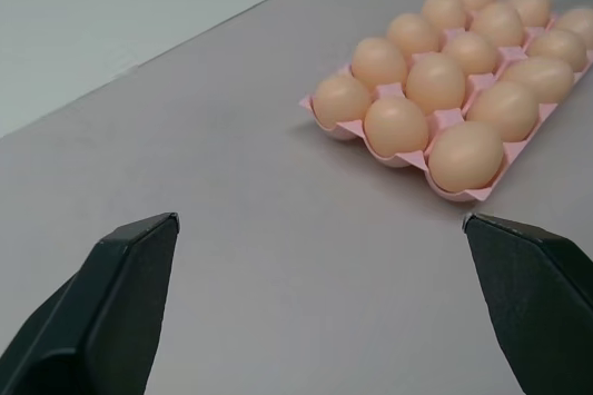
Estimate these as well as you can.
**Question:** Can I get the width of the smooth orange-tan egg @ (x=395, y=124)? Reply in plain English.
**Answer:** The smooth orange-tan egg @ (x=395, y=124) has a width of 3.8cm.

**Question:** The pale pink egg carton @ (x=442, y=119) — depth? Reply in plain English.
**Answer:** The distance from the camera to the pale pink egg carton @ (x=442, y=119) is 27.7cm.

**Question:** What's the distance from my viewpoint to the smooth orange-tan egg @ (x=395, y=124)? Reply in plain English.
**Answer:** The depth of the smooth orange-tan egg @ (x=395, y=124) is 26.3cm.

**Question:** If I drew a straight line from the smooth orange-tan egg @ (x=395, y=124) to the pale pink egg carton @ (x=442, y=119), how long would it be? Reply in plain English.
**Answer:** The direct distance between the smooth orange-tan egg @ (x=395, y=124) and the pale pink egg carton @ (x=442, y=119) works out to 3.7cm.

